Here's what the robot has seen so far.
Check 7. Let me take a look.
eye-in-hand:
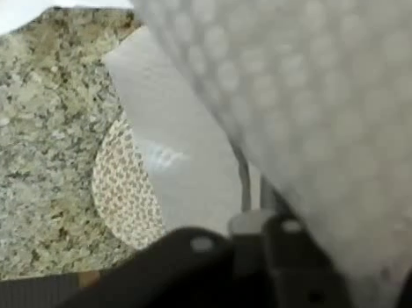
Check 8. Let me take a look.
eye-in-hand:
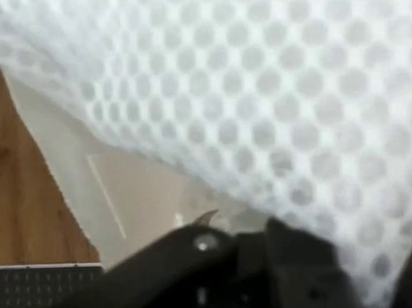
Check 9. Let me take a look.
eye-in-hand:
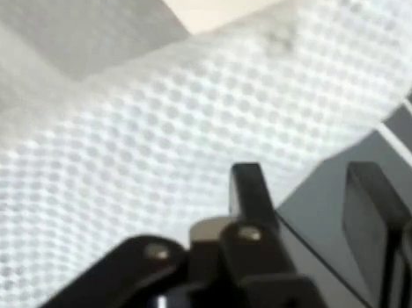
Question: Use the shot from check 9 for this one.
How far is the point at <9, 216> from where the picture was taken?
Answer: about 210 millimetres

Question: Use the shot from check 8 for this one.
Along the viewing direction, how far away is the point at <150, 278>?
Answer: about 111 millimetres

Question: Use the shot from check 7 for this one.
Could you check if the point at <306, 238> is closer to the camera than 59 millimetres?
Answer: nope

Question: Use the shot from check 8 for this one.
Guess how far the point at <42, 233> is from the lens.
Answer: about 1359 millimetres

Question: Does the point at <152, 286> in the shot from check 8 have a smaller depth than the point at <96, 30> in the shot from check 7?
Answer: yep

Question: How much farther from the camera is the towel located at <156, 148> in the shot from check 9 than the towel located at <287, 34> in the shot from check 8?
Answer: 87 millimetres

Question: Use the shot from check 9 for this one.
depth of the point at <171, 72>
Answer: about 189 millimetres

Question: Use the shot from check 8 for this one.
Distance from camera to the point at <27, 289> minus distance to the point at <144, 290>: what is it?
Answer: about 1239 millimetres

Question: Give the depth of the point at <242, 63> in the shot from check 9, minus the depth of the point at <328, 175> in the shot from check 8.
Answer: 74 millimetres

